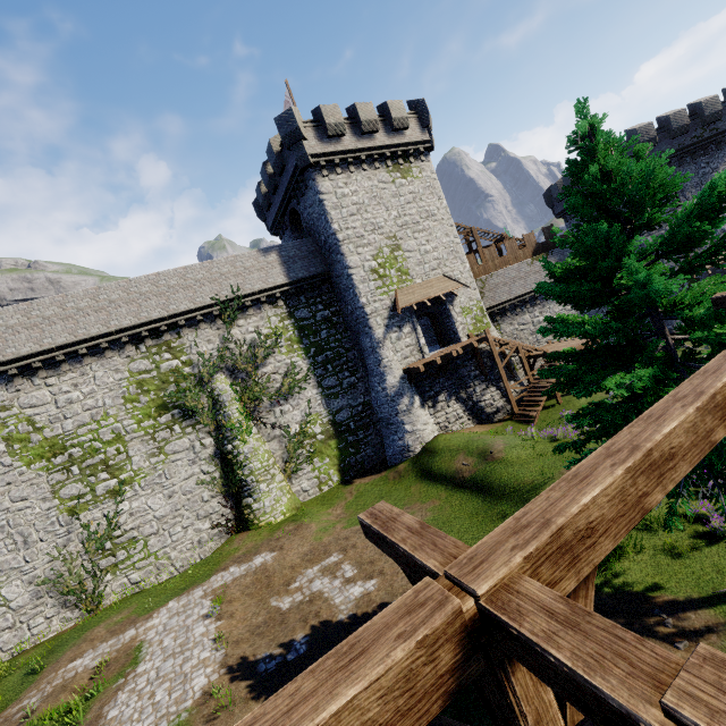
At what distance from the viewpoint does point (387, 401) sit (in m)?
23.3

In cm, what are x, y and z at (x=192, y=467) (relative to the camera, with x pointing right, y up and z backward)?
(-988, -607, -2100)

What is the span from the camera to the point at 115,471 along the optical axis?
19.5m

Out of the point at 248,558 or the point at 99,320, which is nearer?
the point at 248,558

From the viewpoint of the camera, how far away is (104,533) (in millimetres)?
18875

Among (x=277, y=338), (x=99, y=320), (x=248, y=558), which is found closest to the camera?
(x=248, y=558)

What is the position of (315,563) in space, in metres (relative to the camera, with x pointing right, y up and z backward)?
(-2.12, -9.03, -16.38)

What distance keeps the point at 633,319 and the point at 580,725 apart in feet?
25.8

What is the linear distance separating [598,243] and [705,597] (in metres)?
8.53

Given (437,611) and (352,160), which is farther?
(352,160)

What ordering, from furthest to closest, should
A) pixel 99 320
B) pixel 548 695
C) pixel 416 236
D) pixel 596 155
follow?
pixel 416 236 → pixel 99 320 → pixel 596 155 → pixel 548 695

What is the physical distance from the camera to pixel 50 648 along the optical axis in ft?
52.7

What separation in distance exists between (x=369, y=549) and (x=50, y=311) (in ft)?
65.1

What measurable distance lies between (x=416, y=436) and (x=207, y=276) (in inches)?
641

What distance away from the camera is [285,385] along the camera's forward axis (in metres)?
23.2

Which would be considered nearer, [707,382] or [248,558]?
[707,382]

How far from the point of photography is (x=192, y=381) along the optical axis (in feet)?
69.8

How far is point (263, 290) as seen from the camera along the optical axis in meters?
23.2

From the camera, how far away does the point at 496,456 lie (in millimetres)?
18344

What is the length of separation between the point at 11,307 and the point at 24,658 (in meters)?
16.1

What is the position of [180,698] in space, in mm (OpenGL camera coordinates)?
(-5517, -10158, -11000)

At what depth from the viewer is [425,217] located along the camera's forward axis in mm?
25953

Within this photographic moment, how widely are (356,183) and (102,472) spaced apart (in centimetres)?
2265
